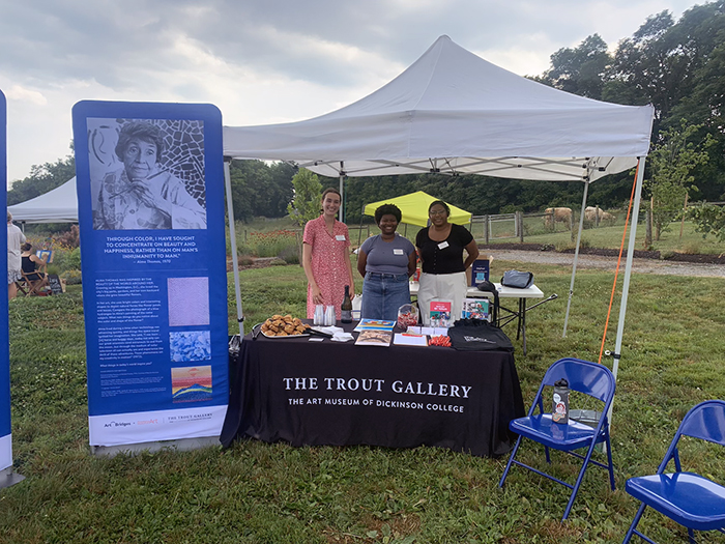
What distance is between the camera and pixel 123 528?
203cm

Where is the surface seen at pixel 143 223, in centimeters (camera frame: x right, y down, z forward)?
(-133, -30, 255)

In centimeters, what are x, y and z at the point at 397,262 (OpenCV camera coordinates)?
(28, -8, 343)

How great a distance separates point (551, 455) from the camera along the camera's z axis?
2.68 metres

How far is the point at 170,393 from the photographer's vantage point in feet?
8.86

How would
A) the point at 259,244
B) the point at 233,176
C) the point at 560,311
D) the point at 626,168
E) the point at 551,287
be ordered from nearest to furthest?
1. the point at 626,168
2. the point at 560,311
3. the point at 551,287
4. the point at 259,244
5. the point at 233,176

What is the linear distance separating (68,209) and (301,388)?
10.5 metres

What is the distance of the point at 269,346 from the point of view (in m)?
2.72

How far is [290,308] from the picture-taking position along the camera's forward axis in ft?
23.1

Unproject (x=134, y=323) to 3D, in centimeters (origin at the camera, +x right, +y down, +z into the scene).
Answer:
(-142, 32, 260)

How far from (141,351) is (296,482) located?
1.25m

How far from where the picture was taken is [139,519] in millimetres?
2086

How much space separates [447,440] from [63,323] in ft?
20.3

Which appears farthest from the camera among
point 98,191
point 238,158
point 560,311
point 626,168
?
point 560,311

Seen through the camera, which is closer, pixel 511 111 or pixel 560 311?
pixel 511 111

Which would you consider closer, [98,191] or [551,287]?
[98,191]

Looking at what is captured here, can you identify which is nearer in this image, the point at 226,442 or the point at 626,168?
the point at 226,442

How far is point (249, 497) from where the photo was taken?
2266 mm

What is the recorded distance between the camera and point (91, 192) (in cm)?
246

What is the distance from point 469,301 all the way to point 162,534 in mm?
2429

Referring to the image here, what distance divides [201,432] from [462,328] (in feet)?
6.13

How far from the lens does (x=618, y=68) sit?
31.6 metres

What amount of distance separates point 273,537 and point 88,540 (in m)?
0.86
